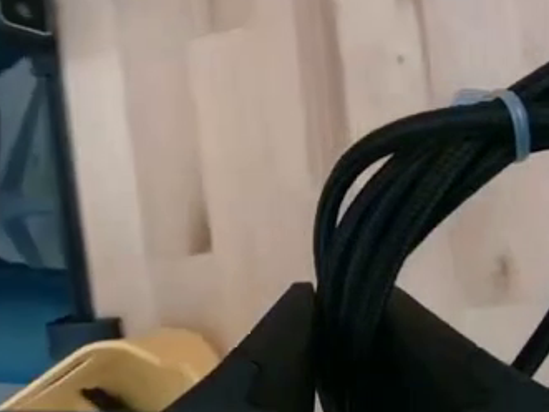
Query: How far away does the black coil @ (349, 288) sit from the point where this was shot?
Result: Around 9.0 centimetres.
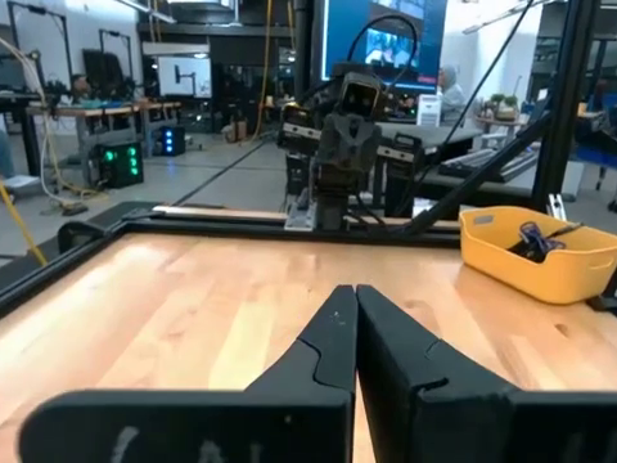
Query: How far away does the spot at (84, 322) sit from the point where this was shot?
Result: Around 46.0 centimetres.
